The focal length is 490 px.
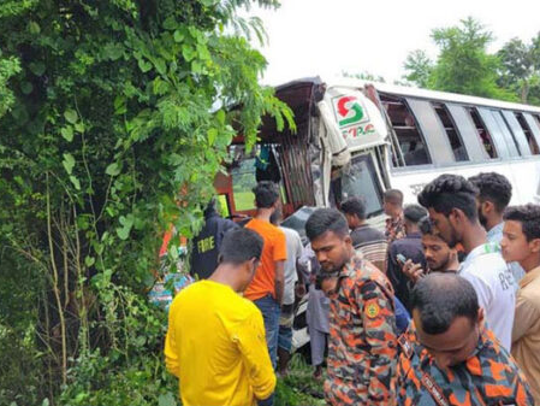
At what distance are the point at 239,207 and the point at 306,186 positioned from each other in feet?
5.73

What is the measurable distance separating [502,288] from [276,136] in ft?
19.2

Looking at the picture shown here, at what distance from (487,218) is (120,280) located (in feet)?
8.36

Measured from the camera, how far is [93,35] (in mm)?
3106

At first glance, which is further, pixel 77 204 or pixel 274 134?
pixel 274 134

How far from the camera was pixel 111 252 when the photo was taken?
3204 mm

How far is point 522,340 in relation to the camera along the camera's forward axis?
2389 millimetres

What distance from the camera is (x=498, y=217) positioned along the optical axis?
339cm

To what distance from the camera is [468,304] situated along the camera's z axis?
64.6 inches

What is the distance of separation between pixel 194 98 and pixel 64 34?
0.86 meters

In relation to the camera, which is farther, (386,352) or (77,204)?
(77,204)

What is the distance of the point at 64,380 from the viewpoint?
3.15 m

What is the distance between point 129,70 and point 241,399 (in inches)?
81.6

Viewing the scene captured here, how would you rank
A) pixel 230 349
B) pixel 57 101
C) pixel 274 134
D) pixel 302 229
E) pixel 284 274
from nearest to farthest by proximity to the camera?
pixel 230 349 < pixel 57 101 < pixel 284 274 < pixel 302 229 < pixel 274 134

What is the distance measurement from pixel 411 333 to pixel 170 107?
1.92m

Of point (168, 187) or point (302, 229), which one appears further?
point (302, 229)

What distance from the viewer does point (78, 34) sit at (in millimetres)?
3154

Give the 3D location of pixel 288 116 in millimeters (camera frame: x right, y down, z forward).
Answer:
(144, -682, 3886)

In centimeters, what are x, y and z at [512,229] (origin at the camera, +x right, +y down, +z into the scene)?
(146, 16, 287)

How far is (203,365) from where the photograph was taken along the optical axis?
257cm

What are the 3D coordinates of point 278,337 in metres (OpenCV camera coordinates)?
(0.10, 1.49, 5.48)

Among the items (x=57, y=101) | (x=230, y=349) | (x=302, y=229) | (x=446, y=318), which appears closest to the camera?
(x=446, y=318)

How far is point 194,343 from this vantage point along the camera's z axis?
8.51 feet
